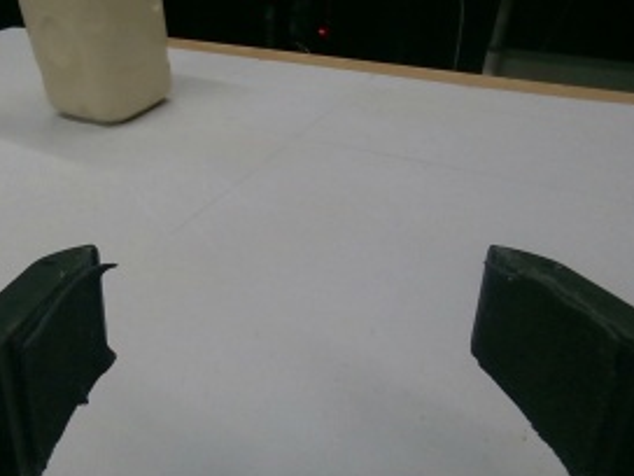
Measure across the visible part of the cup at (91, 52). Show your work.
Actual size ~ 9.6 cm
Edge pixels: (33, 52), (166, 52)
Size in the image = 166 - 33 = 133 px
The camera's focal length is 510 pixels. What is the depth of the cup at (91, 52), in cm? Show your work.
Distance = focal length * actual size / size in the image = 510 * 9.6 / 133 = 36.8 cm
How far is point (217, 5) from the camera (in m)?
1.674
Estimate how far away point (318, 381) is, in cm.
18.3
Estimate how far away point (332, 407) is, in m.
0.174
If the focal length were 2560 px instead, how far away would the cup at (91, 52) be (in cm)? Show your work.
Distance = focal length * actual size / size in the image = 2560 * 9.6 / 133 = 184.8 cm
